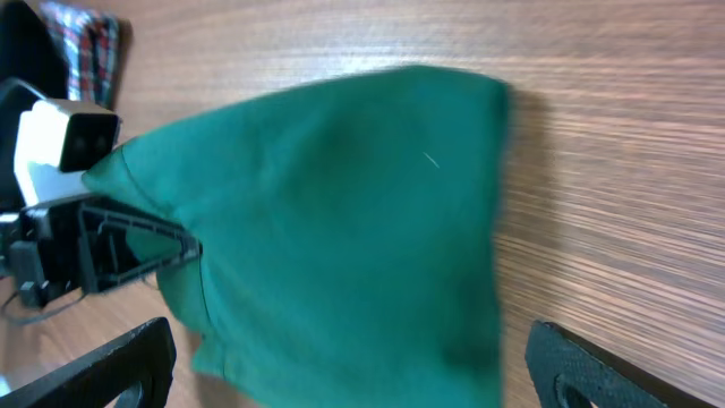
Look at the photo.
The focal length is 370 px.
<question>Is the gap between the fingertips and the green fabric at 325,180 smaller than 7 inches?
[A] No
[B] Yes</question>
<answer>[B] Yes</answer>
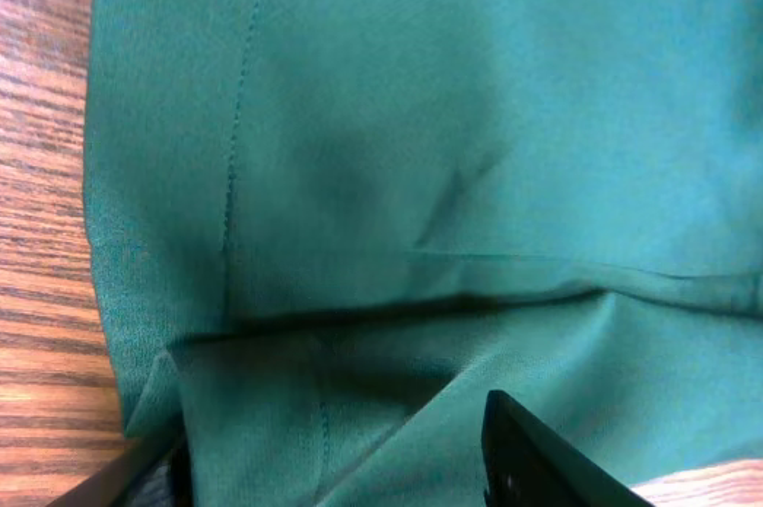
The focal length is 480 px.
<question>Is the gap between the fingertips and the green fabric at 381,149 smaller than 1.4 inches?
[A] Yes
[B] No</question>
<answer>[B] No</answer>
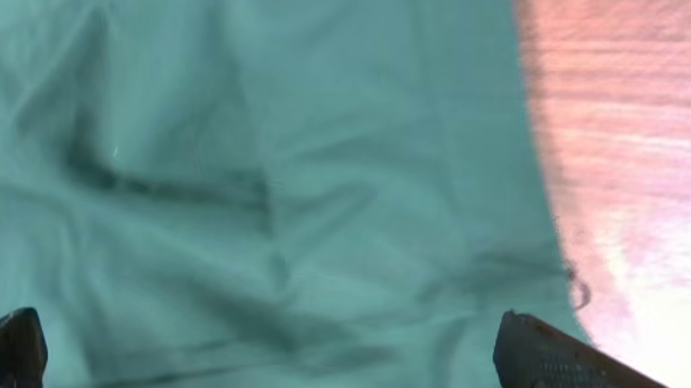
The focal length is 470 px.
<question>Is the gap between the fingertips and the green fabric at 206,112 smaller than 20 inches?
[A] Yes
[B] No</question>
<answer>[A] Yes</answer>
